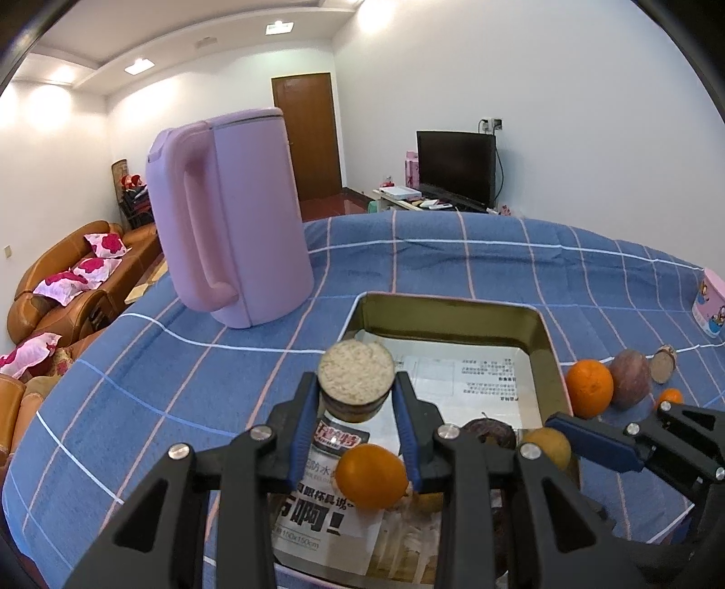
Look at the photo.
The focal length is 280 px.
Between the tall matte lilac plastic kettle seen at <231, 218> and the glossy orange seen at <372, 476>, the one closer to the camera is the glossy orange.
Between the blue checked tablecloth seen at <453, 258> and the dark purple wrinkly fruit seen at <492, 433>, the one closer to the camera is the dark purple wrinkly fruit.
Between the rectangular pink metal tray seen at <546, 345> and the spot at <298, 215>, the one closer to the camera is the rectangular pink metal tray seen at <546, 345>.
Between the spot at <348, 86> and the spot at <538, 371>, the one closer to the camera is the spot at <538, 371>.
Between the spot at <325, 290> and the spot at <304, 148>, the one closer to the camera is the spot at <325, 290>.
